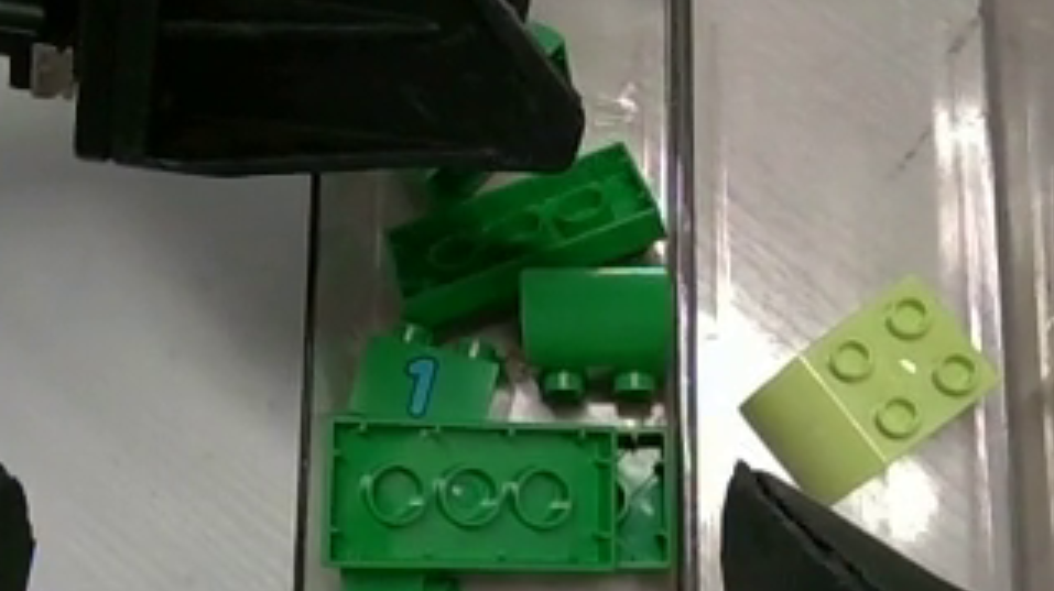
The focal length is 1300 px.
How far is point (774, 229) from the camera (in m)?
0.321
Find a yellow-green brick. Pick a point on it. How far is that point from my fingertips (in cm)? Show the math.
Where the fingertips would meet: pixel (372, 500), depth ≈ 14.9 cm
Yellow-green brick: pixel (900, 371), depth ≈ 28.9 cm
Forward = object depth - fingertip depth = 28.9 - 14.9 = 14.0 cm
Right of the fingertips ≈ 11.2 cm
Down from the fingertips ≈ -1.3 cm
Total distance = √(forward² + right² + down²) = √(14.0² + 11.2² + (-1.3)²) = 18.0 cm
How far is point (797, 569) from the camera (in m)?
0.120
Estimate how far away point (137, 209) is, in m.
0.349
